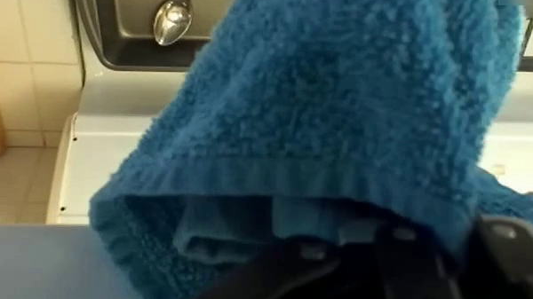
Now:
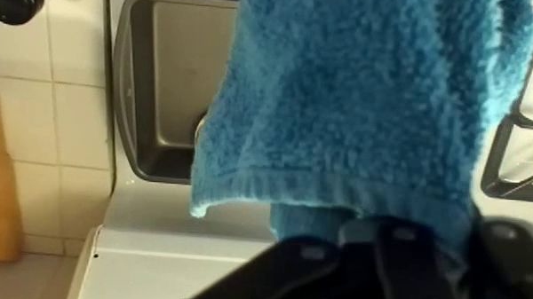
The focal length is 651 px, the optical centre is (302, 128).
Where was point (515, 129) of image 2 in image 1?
hidden
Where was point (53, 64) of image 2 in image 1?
out of view
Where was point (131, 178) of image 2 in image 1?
[99, 70]
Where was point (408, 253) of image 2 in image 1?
on the gripper
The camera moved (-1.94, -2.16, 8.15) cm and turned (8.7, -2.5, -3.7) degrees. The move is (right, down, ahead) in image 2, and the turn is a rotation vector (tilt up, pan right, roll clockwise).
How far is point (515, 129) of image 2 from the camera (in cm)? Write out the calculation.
In image 1: hidden, so can't triangulate
Estimated depth: about 78.7 cm
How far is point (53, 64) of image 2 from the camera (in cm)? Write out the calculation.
In image 1: out of view, so can't triangulate
Estimated depth: about 71.7 cm
